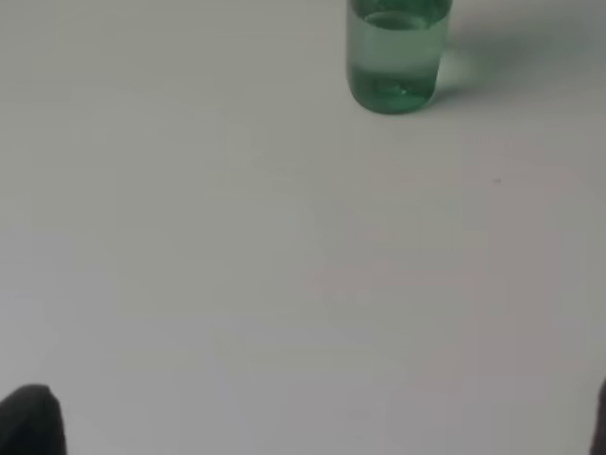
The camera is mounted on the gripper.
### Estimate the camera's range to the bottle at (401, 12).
45.5 centimeters

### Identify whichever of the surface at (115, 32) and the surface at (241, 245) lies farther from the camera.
the surface at (115, 32)

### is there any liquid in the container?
yes, there seems to be some liquid in it.

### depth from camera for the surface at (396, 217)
46.8 centimeters

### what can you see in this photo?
a green see-through container, a pale surface, dark gripper tips

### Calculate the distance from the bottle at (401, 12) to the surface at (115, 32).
21.9 centimeters

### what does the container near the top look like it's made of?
it looks like clear, tinted glass or plastic.

